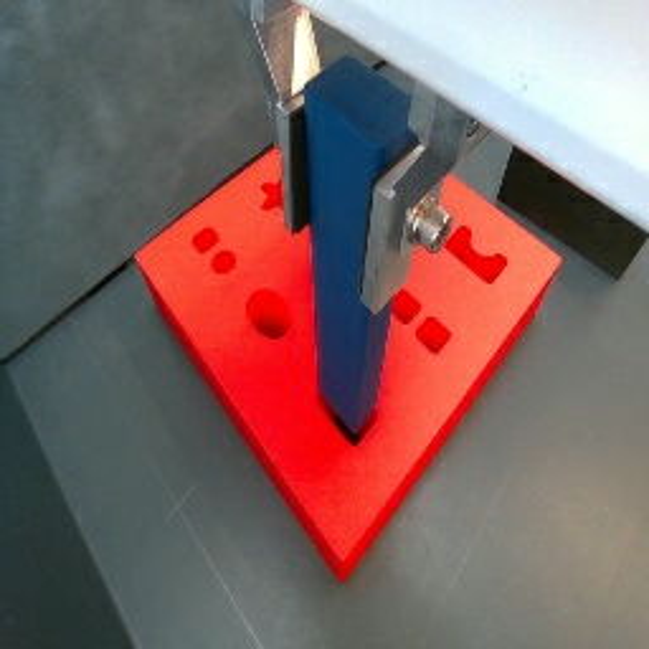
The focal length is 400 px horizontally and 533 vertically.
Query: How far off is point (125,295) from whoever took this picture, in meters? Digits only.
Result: 0.353
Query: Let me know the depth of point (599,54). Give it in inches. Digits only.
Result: 2.4
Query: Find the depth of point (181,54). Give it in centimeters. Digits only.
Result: 38.2
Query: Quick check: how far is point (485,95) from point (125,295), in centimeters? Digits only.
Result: 34.9
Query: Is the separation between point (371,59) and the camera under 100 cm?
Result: Yes.
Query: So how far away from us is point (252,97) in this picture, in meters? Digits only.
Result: 0.420
